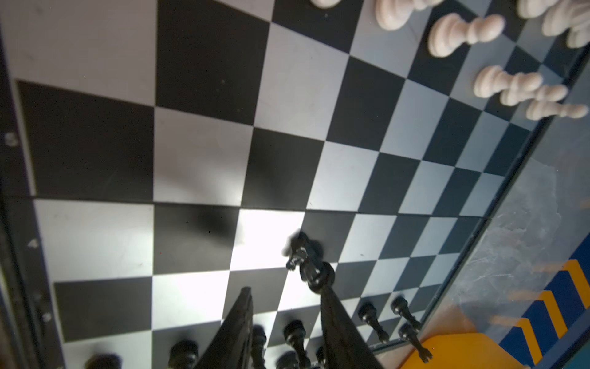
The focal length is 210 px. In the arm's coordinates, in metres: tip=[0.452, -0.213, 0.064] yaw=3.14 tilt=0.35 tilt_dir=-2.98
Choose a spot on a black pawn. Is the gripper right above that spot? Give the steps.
Black pawn: pixel (367, 311)
Spot straight below the gripper: (269, 257)
Error right in the image ≈ 0.080 m
Error up in the image ≈ -0.076 m
Image right, in the arm's axes = (cos(yaw), sin(yaw)) = (cos(3.14), sin(3.14)) = (-1.000, 0.002)
Image up, in the arm's axes = (-sin(yaw), cos(yaw)) = (-0.002, -1.000)
Move = error right × image right + error up × image up = 0.080 × (-1.000, 0.002) + (-0.076) × (-0.002, -1.000) = (-0.080, 0.076) m
Goal = tip + move = (0.452, -0.213) + (-0.080, 0.076) = (0.372, -0.137) m
Distance to move = √((-0.080)² + 0.076²) = 0.110 m
Lined up (within 0.02 m)? 0.110 ≥ 0.02, so no
